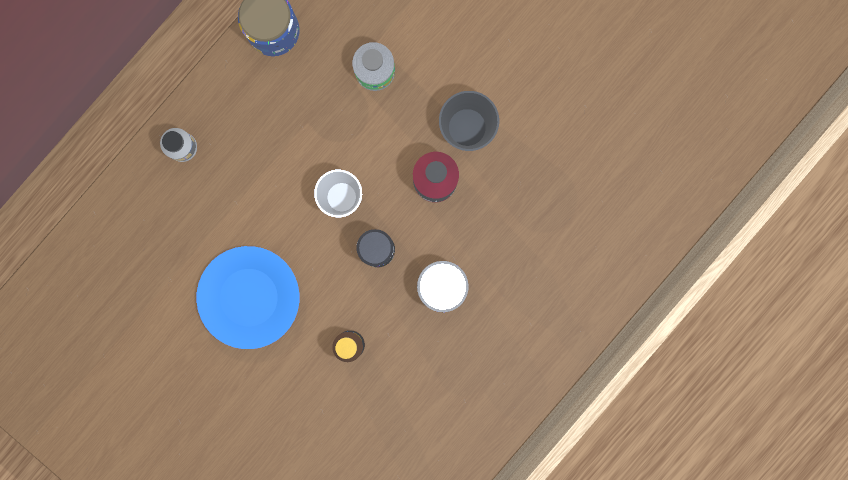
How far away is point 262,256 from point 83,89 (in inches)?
32.13

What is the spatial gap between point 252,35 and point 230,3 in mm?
923

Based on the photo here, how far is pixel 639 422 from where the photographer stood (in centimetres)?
315.4

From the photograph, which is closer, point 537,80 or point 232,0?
point 537,80

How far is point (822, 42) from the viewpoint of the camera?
242.5 cm

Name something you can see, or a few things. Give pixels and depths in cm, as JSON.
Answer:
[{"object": "plate", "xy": [247, 297], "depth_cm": 241.0}, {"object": "bottle", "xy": [178, 145], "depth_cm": 232.3}]

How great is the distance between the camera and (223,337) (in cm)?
239.8

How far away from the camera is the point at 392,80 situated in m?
2.42

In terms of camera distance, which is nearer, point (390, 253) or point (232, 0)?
point (390, 253)

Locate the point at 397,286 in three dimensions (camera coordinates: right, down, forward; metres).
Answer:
(-0.040, 0.070, 2.414)

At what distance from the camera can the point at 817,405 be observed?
3.15m

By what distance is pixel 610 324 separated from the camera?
7.916ft

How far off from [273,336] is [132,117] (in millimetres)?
933

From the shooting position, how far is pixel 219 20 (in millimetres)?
3176

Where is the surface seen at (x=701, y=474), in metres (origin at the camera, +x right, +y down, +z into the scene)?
(0.546, 0.461, 3.151)

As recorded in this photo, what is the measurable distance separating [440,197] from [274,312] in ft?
1.06

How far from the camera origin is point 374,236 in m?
2.28

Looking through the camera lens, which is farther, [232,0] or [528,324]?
[232,0]
